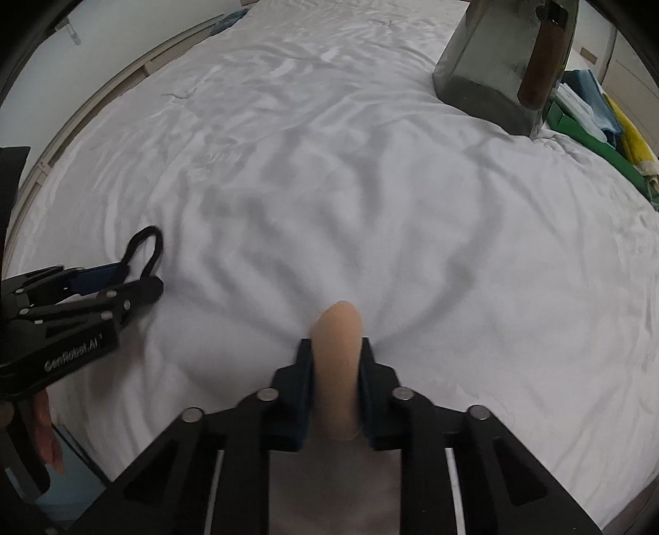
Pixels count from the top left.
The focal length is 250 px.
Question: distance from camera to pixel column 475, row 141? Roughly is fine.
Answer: 15 cm

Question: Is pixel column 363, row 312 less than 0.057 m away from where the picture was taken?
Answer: no

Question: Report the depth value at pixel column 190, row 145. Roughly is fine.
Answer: 19 cm

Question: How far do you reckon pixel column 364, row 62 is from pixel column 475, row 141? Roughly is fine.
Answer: 19 cm

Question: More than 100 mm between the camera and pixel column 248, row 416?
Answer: no

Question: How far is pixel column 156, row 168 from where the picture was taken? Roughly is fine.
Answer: 18 cm

